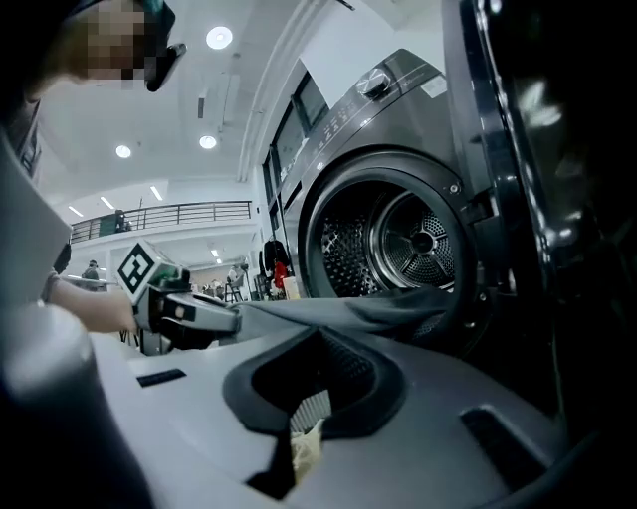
At what distance from the camera does the drum appear? Answer "absent" if you can't see it. -> 67 cm
